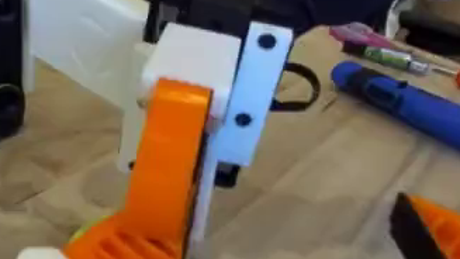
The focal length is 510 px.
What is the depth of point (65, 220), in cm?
41.5
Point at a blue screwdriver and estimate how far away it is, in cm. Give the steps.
Position in the image: (450, 123)
Endpoints: (412, 127), (429, 93)
Size in pixels = sqrt((429 - 412)^2 + (127 - 93)^2) = 38 px
Actual size: about 4.4 cm
Distance = focal length * actual size / size in pixels = 510 * 4.4 / 38 = 59.1 cm
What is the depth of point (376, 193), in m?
0.510
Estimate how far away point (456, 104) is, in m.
0.597
